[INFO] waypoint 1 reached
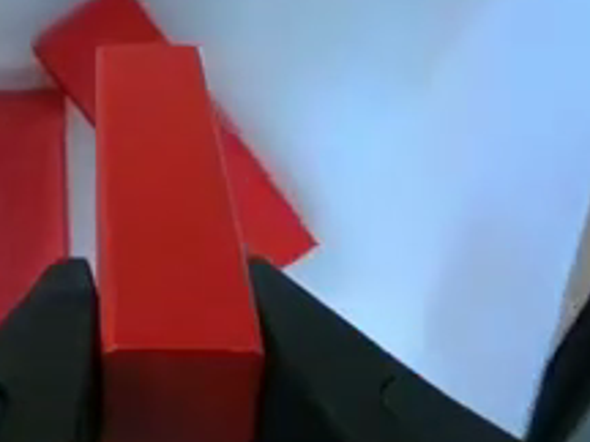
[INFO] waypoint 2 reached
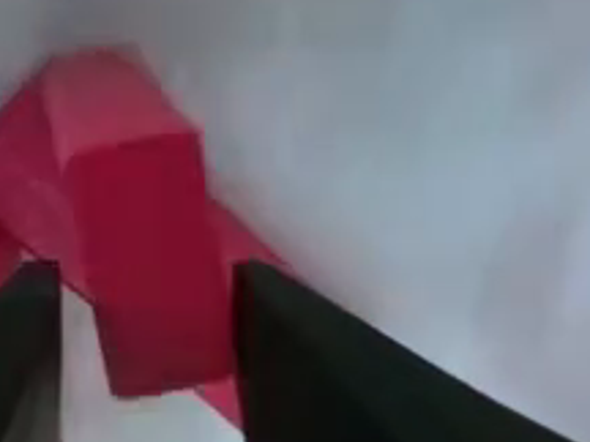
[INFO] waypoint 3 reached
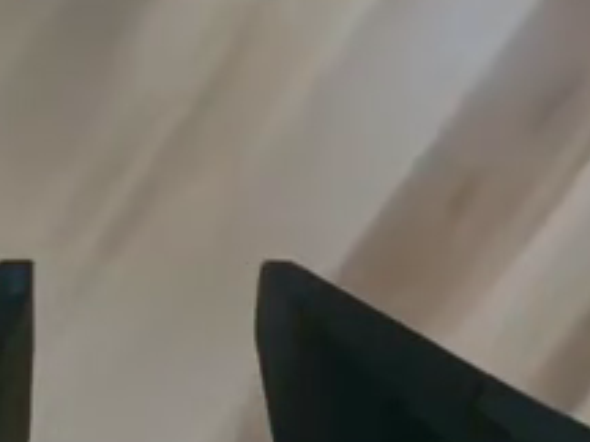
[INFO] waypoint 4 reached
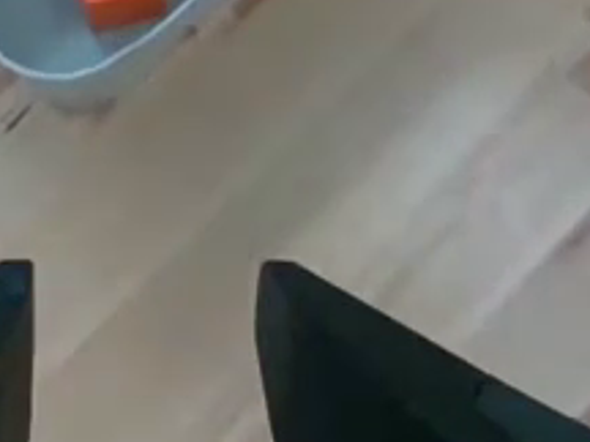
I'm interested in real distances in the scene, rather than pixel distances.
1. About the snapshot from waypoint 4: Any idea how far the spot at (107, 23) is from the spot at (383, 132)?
The real-world distance between the spot at (107, 23) and the spot at (383, 132) is approximately 106 mm.
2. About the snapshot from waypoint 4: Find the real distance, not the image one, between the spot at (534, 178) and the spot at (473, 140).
The spot at (534, 178) and the spot at (473, 140) sit about 24 mm from each other.
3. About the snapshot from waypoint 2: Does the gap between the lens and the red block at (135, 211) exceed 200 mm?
No
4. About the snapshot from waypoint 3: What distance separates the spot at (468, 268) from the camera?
The spot at (468, 268) is at a depth of 313 mm.
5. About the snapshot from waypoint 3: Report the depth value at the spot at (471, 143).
Relative to the camera, the spot at (471, 143) sits at a depth of 313 mm.
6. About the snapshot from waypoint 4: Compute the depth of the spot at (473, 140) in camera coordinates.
Seen from the camera, the spot at (473, 140) lies at a depth of 335 mm.
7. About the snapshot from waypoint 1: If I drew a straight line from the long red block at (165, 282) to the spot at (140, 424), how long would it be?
The vector from the long red block at (165, 282) to the spot at (140, 424) has a length of 14 mm.
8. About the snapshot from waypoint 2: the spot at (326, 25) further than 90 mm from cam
Yes
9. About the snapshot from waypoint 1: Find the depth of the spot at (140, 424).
In camera coordinates, the spot at (140, 424) has a depth of 83 mm.
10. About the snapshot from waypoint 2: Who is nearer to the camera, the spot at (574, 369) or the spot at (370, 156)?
Depth-wise, of the spot at (574, 369) and the spot at (370, 156), the nearer is the spot at (370, 156).
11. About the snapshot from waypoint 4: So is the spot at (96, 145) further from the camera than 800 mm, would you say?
No
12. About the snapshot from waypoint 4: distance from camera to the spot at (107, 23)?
From the lens, the spot at (107, 23) is about 307 mm away.
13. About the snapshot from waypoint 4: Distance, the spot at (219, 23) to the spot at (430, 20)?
distance from the spot at (219, 23) to the spot at (430, 20) is roughly 76 mm
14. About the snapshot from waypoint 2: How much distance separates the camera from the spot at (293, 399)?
Looking through the camera, the spot at (293, 399) is about 88 mm away.
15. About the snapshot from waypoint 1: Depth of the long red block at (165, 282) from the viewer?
The long red block at (165, 282) lies at roughly 86 mm from the camera.
